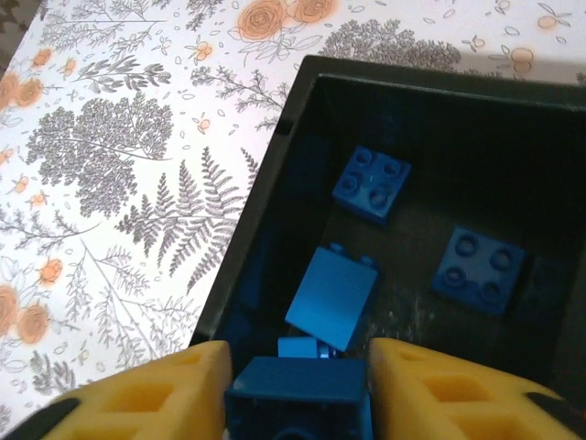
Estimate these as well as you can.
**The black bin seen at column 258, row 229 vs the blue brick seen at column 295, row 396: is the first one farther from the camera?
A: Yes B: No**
A

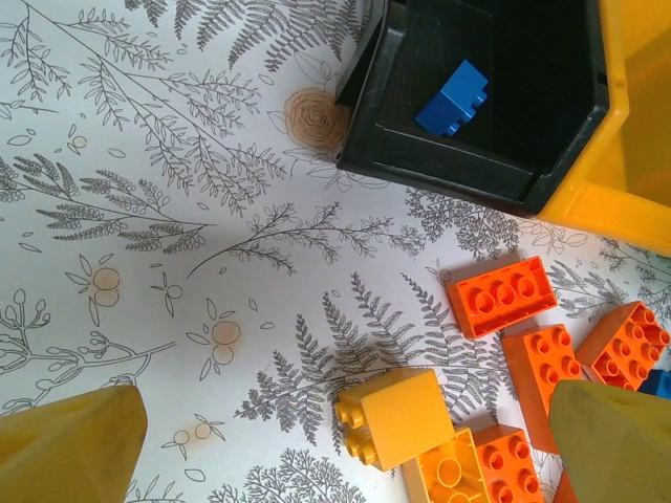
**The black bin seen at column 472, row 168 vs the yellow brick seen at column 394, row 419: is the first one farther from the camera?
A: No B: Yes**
B

